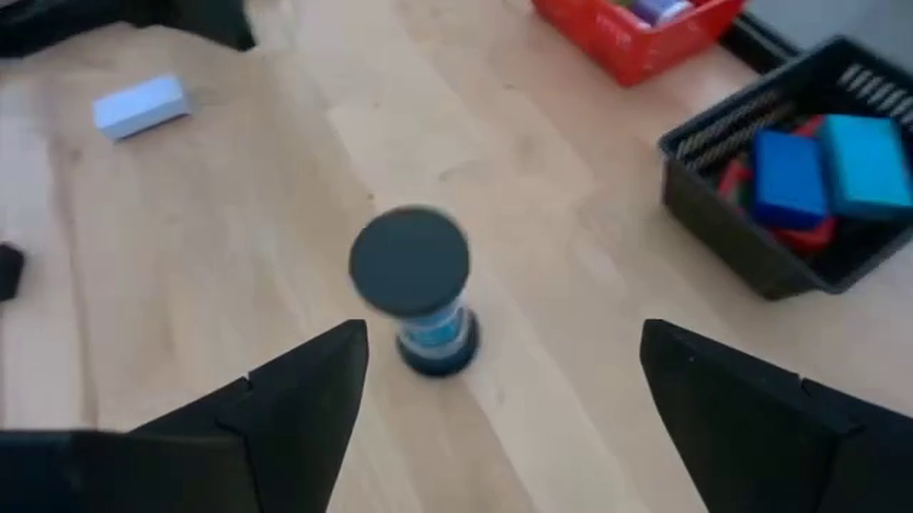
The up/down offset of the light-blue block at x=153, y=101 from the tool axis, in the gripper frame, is 4.6 cm up.
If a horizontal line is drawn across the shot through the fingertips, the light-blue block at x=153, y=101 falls above it.
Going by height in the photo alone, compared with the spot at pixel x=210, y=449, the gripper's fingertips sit higher.
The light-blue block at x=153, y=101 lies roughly 36.1 cm from the fingertips.
